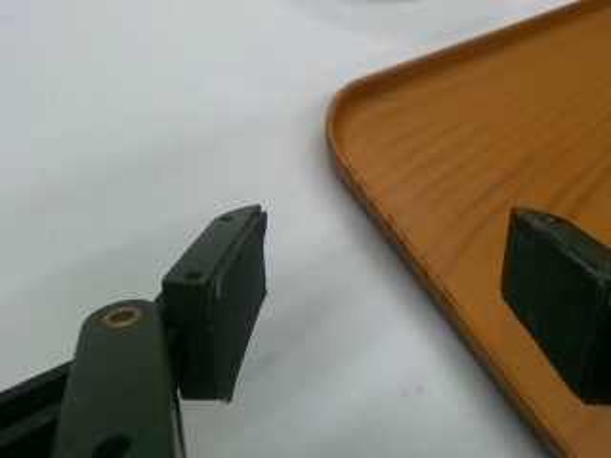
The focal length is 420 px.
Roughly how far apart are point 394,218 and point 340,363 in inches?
2.36

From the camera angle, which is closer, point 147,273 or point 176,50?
point 147,273

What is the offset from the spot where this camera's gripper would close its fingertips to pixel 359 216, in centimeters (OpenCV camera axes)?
(0.2, -0.7, 5.4)

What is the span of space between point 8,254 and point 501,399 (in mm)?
172

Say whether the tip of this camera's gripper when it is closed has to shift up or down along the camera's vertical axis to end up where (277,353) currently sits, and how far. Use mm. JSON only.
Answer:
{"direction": "down", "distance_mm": 39}

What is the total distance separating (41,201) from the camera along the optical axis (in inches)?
6.05

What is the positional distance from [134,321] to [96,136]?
12.3 centimetres

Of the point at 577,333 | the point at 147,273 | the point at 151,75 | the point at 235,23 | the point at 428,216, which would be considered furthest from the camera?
the point at 235,23

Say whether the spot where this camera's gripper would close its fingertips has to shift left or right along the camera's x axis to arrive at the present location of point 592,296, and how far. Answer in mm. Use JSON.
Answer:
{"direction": "right", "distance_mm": 30}

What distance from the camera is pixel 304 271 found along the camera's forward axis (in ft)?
0.497

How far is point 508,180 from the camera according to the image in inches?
7.08

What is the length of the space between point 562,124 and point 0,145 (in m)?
0.248

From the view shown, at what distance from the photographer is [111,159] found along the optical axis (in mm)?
165

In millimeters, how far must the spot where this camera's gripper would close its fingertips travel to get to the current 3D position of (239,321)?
45

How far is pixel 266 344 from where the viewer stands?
0.139 m

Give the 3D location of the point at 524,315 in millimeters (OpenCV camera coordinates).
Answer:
(50, 20, 90)

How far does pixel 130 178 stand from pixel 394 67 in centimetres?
12.2

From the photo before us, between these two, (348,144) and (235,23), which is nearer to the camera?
(348,144)

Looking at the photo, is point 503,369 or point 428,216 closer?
point 503,369

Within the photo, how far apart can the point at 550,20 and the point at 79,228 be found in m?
0.268

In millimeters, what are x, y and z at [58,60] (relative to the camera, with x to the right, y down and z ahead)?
(-104, -71, 184)

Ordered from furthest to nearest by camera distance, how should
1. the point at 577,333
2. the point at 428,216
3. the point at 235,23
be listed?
the point at 235,23 > the point at 428,216 > the point at 577,333

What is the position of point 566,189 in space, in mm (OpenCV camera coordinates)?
(122, -18, 182)

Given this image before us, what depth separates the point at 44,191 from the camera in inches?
6.12

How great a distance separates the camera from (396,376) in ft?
0.452

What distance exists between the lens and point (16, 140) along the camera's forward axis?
0.538 feet

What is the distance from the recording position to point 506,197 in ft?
0.575
